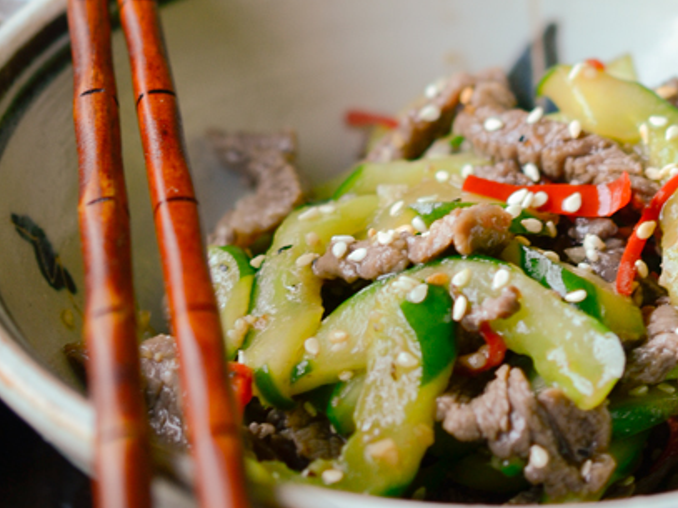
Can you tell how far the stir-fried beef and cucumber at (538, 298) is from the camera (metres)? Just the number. 0.318
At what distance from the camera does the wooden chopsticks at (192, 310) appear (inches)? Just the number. 11.5
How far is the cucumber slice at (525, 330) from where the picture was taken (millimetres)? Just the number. 317
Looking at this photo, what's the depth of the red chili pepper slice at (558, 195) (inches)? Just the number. 13.6
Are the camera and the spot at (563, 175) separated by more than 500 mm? no
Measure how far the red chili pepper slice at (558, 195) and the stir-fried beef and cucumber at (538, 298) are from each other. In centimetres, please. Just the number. 3.2
